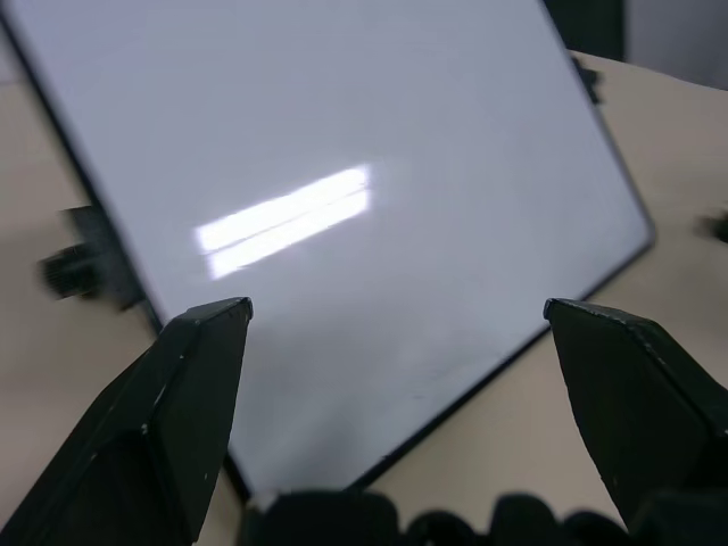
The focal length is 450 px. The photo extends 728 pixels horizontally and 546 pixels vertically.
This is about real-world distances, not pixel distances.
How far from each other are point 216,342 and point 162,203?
87mm

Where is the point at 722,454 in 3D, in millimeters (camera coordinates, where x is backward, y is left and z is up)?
(-58, -47, -24)

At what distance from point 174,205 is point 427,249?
10.2 centimetres

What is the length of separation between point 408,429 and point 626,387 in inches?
4.46

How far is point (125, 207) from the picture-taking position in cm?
14.3

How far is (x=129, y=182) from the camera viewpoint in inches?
5.70

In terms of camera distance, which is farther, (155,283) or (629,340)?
(155,283)

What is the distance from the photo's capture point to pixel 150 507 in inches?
2.46

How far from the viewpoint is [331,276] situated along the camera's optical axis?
170 mm

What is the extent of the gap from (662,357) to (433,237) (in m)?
0.13

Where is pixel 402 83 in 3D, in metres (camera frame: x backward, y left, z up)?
(-0.203, -0.018, 0.087)

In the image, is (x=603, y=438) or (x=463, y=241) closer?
(x=603, y=438)

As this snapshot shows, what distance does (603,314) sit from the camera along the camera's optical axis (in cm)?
8.2

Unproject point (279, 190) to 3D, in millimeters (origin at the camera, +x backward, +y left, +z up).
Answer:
(-167, 31, 31)

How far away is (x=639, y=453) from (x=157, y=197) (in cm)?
14.6

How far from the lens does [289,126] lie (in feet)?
0.57

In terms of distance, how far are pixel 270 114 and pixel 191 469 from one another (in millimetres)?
139

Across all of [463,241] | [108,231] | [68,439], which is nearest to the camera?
[68,439]

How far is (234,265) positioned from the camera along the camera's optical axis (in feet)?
0.50

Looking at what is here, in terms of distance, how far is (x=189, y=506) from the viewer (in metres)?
0.07

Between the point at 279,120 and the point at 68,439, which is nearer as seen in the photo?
the point at 68,439

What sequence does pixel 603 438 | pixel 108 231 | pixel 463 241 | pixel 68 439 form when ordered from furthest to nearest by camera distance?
1. pixel 463 241
2. pixel 108 231
3. pixel 603 438
4. pixel 68 439

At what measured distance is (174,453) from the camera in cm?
6.3
